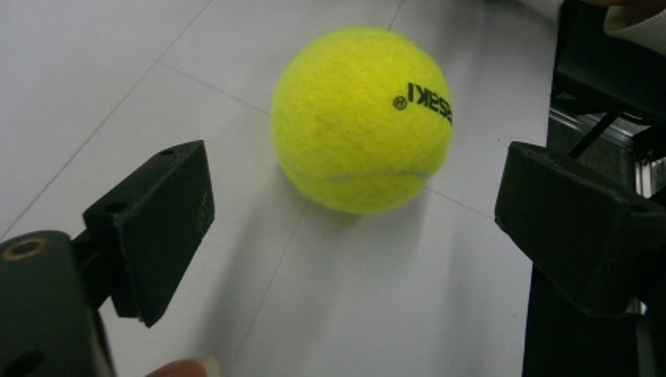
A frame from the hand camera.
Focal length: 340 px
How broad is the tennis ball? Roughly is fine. Maybe 0.06 meters.
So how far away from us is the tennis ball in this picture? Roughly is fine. Its depth is about 0.10 meters.
